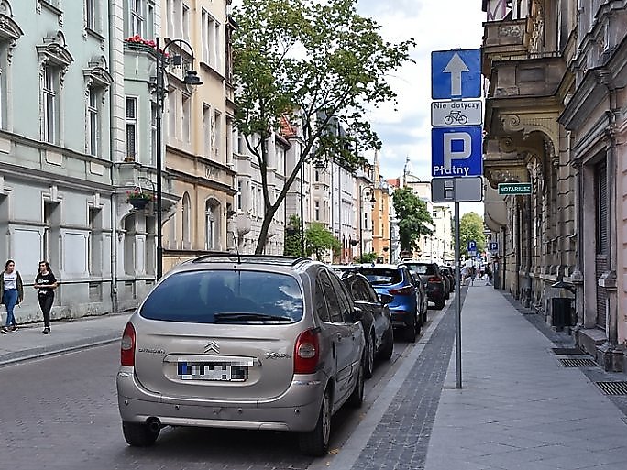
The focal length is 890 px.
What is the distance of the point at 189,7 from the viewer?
118 ft

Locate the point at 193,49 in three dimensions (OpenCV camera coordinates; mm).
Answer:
(-4814, -7451, 35751)

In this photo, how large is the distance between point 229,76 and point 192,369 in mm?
34974

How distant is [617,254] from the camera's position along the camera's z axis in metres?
12.6

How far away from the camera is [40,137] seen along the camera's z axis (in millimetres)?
23048

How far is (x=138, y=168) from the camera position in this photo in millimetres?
28630

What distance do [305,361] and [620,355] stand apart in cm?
689

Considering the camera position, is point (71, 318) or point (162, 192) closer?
point (71, 318)

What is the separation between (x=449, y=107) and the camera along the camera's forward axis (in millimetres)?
11298

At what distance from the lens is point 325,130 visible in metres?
37.6

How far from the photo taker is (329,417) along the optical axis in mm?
7737

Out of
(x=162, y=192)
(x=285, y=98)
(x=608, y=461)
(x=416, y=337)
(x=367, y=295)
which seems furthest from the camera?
(x=285, y=98)

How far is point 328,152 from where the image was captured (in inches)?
1463

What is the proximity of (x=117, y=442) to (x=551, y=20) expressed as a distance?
1814cm

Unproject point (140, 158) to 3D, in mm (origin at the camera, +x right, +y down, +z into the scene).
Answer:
(-5779, -2545, 29691)

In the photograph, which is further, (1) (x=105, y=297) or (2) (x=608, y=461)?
(1) (x=105, y=297)

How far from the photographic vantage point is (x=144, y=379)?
7.27 metres

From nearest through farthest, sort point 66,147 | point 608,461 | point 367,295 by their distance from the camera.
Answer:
1. point 608,461
2. point 367,295
3. point 66,147

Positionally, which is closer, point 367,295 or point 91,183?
point 367,295

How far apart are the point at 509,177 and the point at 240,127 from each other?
1253 centimetres

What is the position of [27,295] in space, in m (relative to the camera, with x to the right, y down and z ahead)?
(-7.15, 1.51, 22.12)

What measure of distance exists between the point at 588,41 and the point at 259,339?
9.03m

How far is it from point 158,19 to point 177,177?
577 centimetres
